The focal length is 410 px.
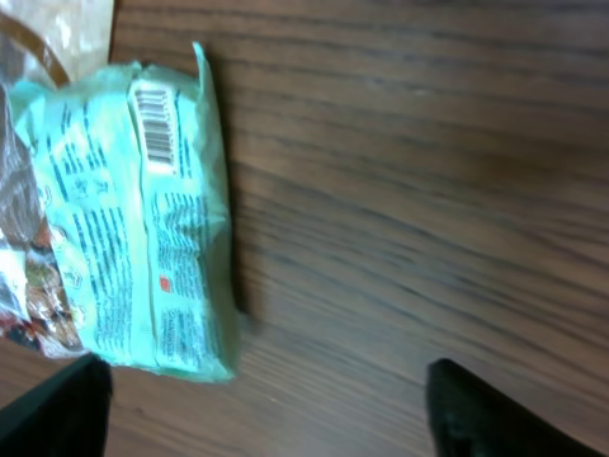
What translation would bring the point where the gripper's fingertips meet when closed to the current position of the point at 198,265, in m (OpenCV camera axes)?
(-0.030, -0.021, 0.046)

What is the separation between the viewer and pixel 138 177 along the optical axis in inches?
5.43

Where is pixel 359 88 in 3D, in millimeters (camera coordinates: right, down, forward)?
(16, -42, 125)

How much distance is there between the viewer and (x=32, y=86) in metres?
0.140

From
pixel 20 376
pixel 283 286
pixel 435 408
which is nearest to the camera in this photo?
pixel 435 408

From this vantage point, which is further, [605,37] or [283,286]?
[283,286]

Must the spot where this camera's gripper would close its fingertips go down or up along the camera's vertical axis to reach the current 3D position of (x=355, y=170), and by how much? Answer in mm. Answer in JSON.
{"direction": "up", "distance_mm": 53}

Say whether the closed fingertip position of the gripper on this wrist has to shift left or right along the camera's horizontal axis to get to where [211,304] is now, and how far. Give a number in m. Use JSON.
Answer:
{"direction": "left", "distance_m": 0.028}

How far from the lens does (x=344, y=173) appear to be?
137mm

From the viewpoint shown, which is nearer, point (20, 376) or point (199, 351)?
point (199, 351)

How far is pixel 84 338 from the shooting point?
0.167 meters

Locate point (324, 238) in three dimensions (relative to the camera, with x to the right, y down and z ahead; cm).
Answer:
(0.7, 0.3, 14.9)

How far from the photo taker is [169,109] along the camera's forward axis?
125 mm

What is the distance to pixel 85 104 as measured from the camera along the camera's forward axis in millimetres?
129

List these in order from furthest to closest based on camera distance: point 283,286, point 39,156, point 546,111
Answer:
point 283,286, point 39,156, point 546,111

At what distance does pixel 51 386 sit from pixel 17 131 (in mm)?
107

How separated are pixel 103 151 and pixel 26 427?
0.313 feet

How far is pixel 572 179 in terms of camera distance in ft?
0.387

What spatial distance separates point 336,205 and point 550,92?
0.223ft

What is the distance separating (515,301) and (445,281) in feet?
0.072

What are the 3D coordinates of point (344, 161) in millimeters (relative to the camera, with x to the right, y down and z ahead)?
(13, -22, 136)

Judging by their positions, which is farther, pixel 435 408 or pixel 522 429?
pixel 435 408

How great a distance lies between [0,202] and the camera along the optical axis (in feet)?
0.504

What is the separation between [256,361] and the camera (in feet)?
0.612

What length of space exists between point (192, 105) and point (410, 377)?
0.420 feet

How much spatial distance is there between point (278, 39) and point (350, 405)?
0.483ft

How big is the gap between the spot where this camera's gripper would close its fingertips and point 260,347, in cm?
9.0
